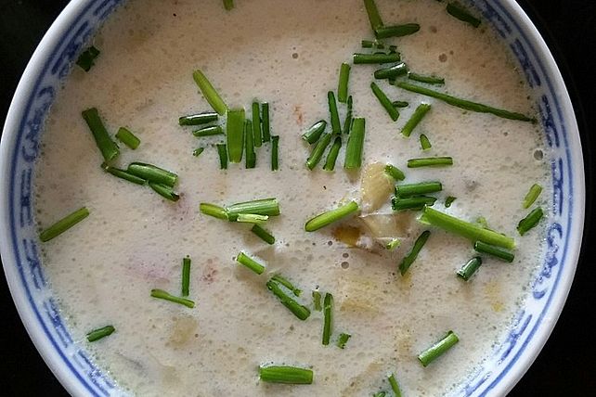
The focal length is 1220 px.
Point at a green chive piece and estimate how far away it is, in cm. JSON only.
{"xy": [464, 102], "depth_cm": 29.6}
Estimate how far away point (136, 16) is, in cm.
29.2
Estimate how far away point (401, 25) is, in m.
0.295
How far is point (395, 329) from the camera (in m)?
0.301
